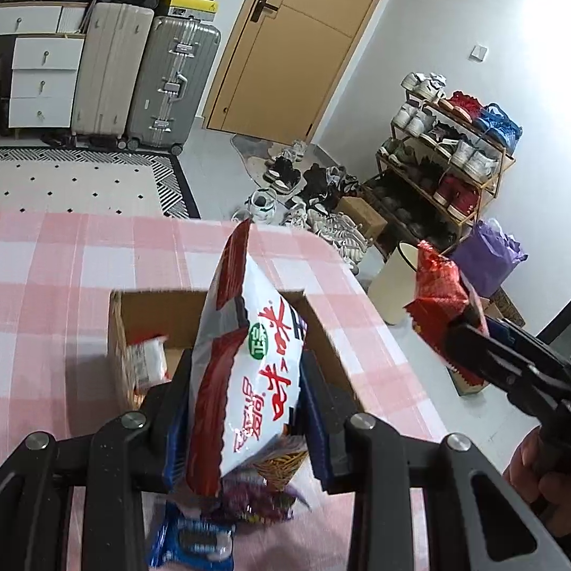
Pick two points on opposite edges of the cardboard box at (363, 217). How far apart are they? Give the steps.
Actual size: about 36.2 cm
Endpoints: (342, 197), (380, 233)
Size in the image = sqrt((380 - 342)^2 + (233 - 197)^2) = 52 px
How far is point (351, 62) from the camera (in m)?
2.597
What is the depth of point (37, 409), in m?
0.291
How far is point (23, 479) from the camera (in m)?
0.052
